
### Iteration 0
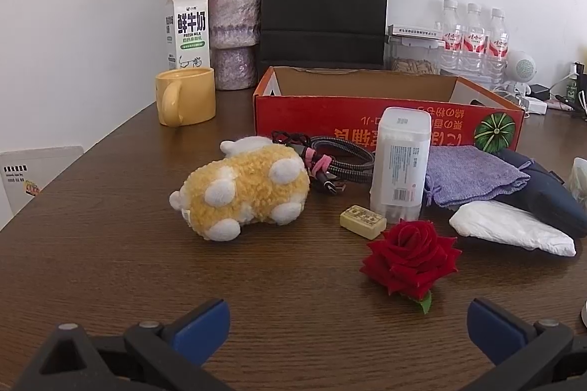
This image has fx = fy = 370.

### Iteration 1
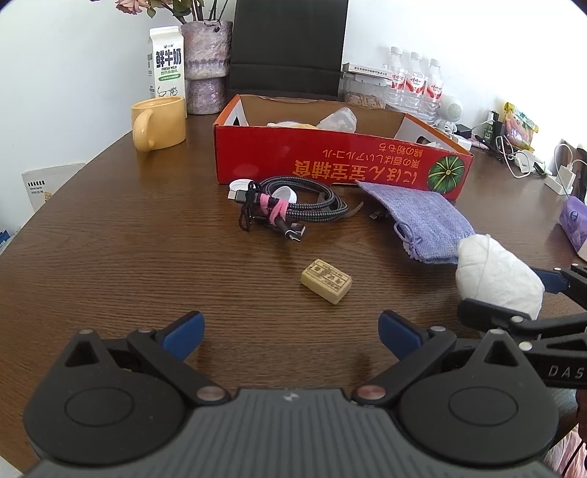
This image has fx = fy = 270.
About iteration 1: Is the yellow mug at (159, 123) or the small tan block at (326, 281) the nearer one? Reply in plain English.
The small tan block, it seems.

